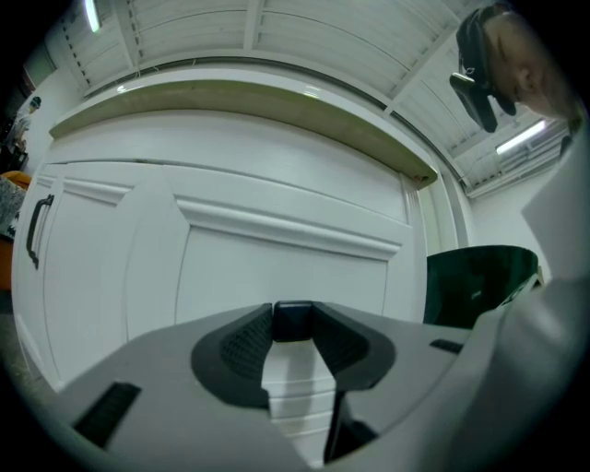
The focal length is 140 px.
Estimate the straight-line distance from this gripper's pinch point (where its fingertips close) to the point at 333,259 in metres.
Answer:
0.044

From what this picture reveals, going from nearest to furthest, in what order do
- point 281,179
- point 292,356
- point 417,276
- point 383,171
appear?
point 292,356
point 281,179
point 417,276
point 383,171

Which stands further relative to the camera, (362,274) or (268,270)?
(362,274)

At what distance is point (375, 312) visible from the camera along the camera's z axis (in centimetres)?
12.1

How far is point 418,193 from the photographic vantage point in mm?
191

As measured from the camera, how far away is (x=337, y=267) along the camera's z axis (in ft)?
0.395

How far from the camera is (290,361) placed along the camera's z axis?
3.57 inches

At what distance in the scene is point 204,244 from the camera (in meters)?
0.097

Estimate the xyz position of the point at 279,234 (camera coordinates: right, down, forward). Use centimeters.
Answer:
(-1.2, -0.2, 11.2)

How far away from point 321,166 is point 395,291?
0.536 ft

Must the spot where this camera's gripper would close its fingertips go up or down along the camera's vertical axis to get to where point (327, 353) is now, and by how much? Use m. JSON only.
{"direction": "down", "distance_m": 0.035}

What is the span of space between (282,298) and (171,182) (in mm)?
142

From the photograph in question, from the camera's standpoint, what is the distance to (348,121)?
0.434 ft

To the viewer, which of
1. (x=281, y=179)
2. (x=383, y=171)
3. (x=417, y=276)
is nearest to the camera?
(x=281, y=179)

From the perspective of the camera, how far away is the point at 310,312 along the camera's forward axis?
109 mm

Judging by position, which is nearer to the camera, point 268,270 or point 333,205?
point 268,270

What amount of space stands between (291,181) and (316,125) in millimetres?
93

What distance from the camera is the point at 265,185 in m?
0.118

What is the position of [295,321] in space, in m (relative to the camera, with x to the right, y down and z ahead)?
(0.000, 0.072, 0.108)

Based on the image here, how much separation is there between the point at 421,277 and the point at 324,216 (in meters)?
0.172

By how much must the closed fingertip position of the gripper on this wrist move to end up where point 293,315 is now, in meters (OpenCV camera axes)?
(-0.009, 0.013, -0.002)

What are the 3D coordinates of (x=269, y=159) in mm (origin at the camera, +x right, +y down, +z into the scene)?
(-25, -77, 126)

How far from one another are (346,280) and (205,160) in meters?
0.172

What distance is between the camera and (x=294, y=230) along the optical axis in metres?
0.113

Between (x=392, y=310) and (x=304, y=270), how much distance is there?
11.5 centimetres

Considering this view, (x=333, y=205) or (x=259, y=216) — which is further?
(x=333, y=205)

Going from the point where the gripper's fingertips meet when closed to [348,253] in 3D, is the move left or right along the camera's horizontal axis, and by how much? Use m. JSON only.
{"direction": "right", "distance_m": 0.042}
